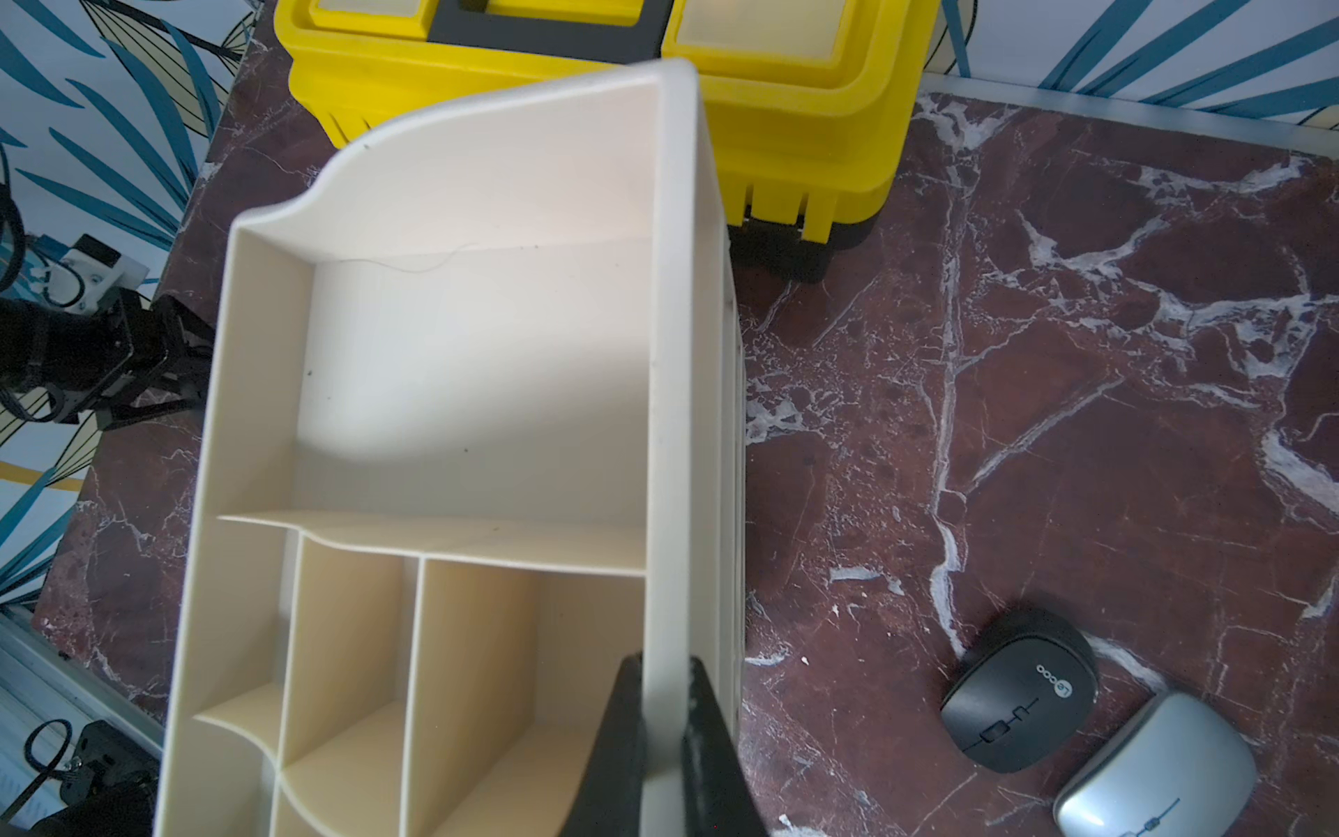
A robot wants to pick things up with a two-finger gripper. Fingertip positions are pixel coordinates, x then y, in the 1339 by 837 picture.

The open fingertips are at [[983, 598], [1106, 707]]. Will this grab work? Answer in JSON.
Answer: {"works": true}

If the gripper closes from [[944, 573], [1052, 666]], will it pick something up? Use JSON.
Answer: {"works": false, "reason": "finger_hits_object"}

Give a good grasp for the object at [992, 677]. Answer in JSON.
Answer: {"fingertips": [[964, 624], [1082, 731]]}

